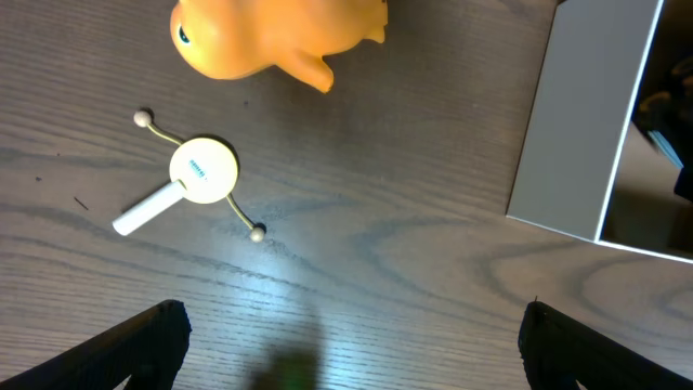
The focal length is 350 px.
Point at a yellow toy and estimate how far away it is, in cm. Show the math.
Location: (236, 37)
Edges: (175, 46), (354, 46)
Size in the image = 354 − 175 = 179 px
Real size ≈ 11.5 cm
Depth = focal length × real size / size in the image = 350 × 11.5 / 179 = 22.5 cm
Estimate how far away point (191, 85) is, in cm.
27.0
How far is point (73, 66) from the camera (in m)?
0.258
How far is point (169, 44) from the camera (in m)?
0.265
